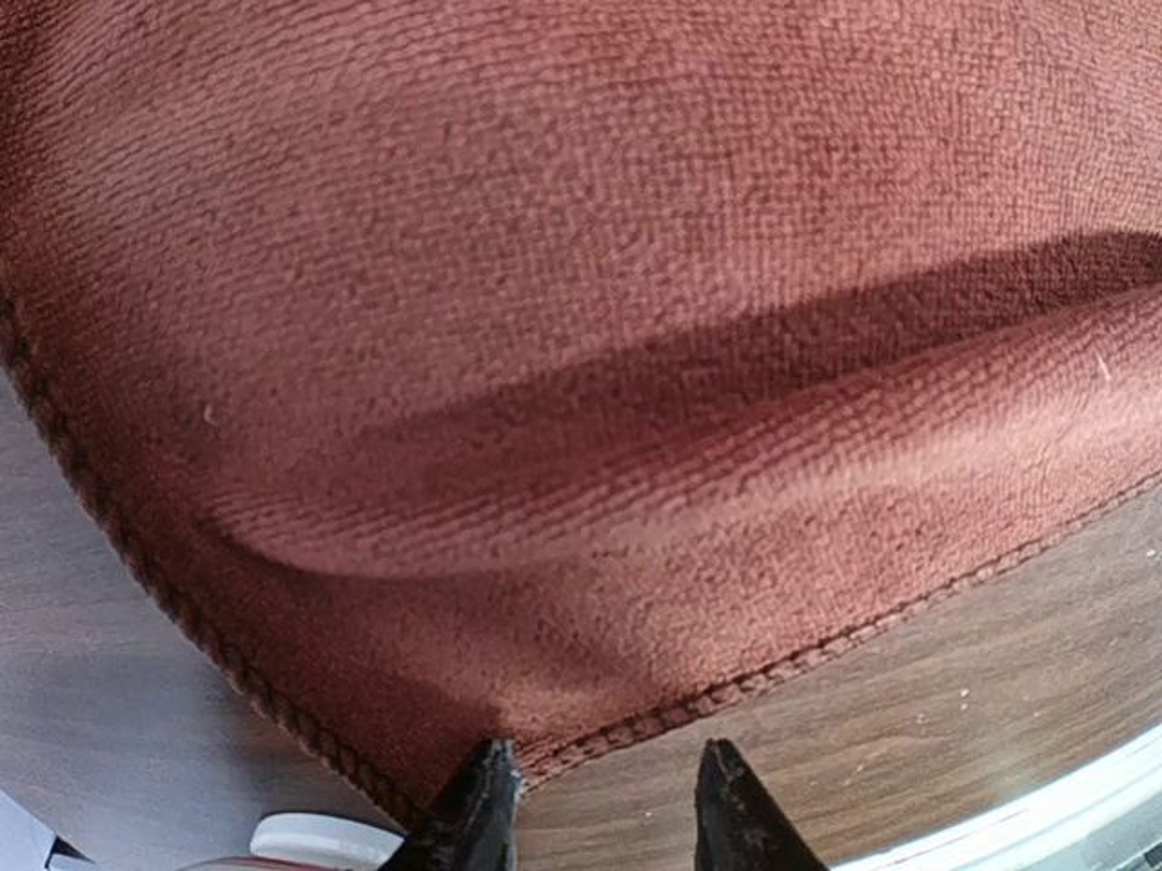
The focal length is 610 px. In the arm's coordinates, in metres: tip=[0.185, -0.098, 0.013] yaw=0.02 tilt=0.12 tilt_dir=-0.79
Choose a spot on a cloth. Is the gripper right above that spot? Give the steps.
Cloth: pixel (531, 371)
Going straight down, the gripper lands at: (599, 742)
Error right in the image ≈ -0.008 m
Error up in the image ≈ 0.067 m
Image right, in the arm's axes = (cos(yaw), sin(yaw)) = (cos(0.02), sin(0.02)) = (1.000, 0.020)
Image up, in the arm's axes = (-sin(yaw), cos(yaw)) = (-0.020, 1.000)
Move = error right · image right + error up · image up = -0.008 · (1.000, 0.020) + 0.067 · (-0.020, 1.000) = (-0.009, 0.067) m
New position = tip + move = (0.185, -0.098) + (-0.009, 0.067) = (0.176, -0.031) m
Distance to move = √((-0.009)² + 0.067²) = 0.068 m
Lined up (within 0.02 m)? 0.068 ≥ 0.02, so no
